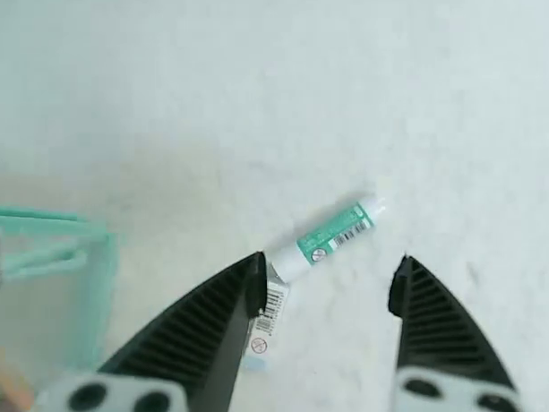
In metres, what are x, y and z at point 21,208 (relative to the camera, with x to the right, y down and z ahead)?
(-0.198, 0.002, 0.323)

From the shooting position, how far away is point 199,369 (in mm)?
87

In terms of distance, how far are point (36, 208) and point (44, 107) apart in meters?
0.08

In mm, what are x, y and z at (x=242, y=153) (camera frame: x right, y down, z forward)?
(-24, -40, 305)

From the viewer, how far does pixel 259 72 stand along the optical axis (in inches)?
12.04

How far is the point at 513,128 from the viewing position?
28.3cm

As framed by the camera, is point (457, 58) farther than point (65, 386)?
Yes

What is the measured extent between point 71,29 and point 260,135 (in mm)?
178

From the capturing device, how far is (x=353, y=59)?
0.30 metres

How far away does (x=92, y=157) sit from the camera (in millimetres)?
317

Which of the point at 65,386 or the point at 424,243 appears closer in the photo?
the point at 65,386

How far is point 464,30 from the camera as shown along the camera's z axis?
0.29 meters

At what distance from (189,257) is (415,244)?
165 millimetres

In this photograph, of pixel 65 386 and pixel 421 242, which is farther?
pixel 421 242

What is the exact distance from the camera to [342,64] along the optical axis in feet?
0.99

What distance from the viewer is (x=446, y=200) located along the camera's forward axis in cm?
28.6

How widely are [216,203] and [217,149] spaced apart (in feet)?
0.14
